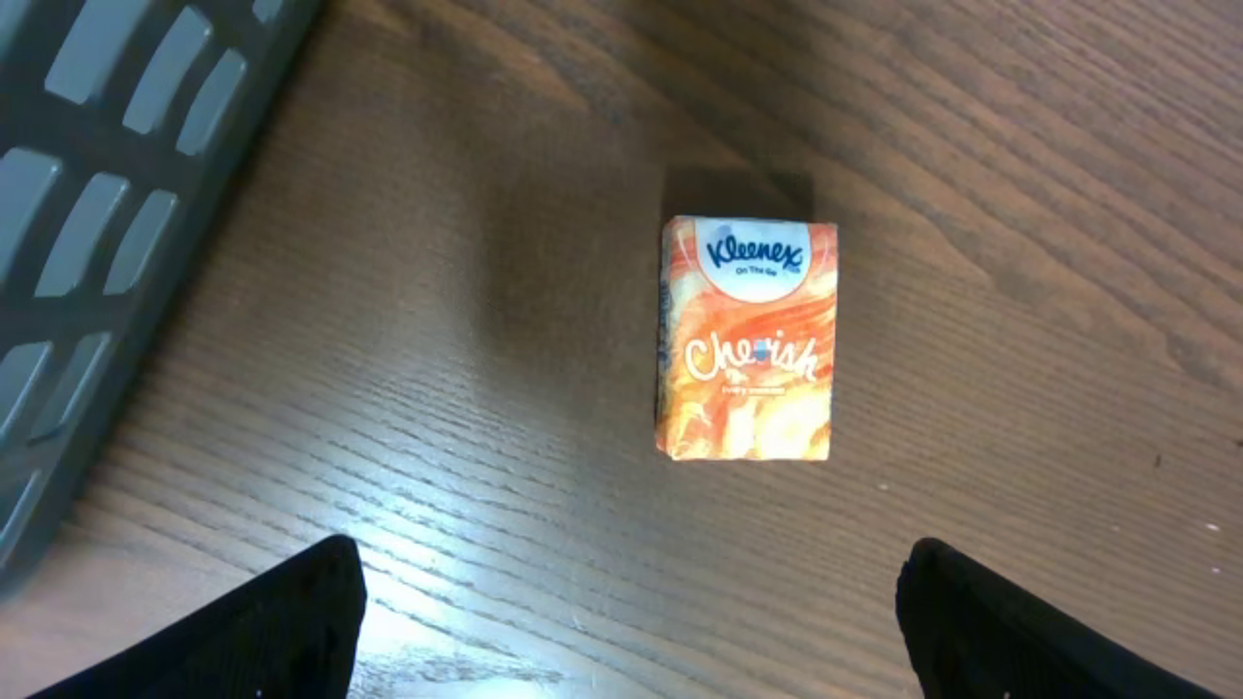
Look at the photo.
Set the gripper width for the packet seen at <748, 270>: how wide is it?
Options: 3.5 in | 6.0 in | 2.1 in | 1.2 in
2.1 in
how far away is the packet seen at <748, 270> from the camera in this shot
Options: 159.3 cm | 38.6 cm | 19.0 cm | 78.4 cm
19.0 cm
